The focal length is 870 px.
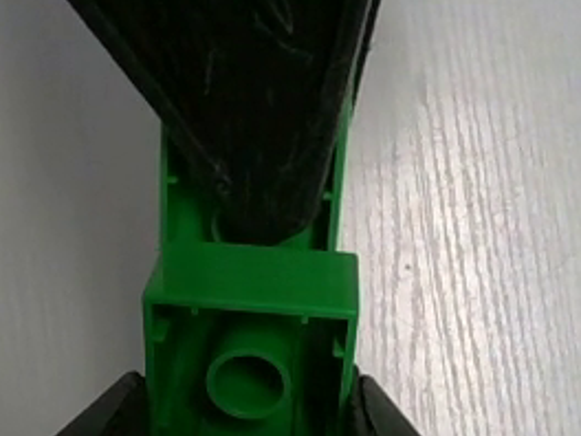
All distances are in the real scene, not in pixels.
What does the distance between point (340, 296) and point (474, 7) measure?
0.20 metres

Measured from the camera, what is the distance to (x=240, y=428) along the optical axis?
139 mm

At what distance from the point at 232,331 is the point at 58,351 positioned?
171 mm

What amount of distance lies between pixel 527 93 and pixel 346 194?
0.07 meters

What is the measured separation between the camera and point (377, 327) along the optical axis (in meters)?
0.29

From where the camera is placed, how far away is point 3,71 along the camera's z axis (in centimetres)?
30.1

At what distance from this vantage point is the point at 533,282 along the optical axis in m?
0.29

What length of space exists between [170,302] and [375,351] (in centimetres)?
17.2

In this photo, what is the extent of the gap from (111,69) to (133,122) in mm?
20

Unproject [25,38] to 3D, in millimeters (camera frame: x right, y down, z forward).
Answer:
(-91, -61, 303)

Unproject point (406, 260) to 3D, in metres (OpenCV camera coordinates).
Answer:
(0.039, 0.015, 0.295)

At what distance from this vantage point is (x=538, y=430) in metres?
0.29

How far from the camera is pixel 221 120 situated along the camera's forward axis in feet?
0.45

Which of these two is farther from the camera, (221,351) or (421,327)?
(421,327)

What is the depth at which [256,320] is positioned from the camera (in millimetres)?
134

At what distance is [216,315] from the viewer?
136 mm

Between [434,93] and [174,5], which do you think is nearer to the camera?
[174,5]

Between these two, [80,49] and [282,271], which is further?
[80,49]

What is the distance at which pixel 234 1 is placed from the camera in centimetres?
13.1

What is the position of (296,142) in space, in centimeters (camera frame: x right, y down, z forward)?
(0.1, -1.2, 13.8)

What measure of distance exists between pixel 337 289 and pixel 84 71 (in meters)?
0.20
